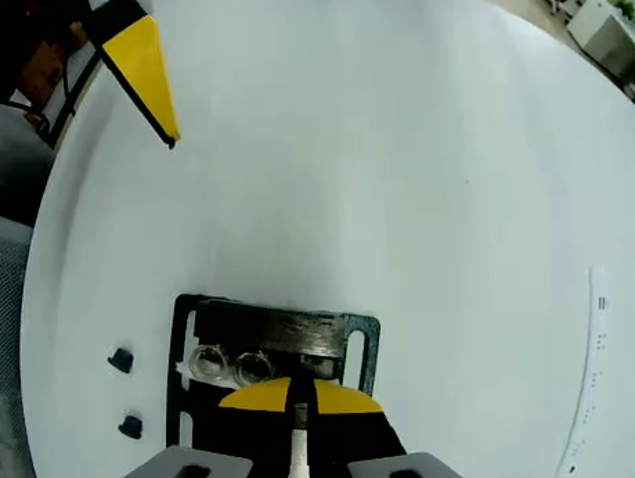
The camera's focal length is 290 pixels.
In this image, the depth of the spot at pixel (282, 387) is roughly 9.6 cm.
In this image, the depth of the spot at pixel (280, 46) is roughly 24.8 cm.
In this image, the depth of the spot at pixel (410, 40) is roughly 26.3 cm.
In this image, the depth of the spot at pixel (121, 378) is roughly 17.0 cm.
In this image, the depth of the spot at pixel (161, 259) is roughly 19.4 cm.
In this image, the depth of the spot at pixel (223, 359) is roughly 13.5 cm.
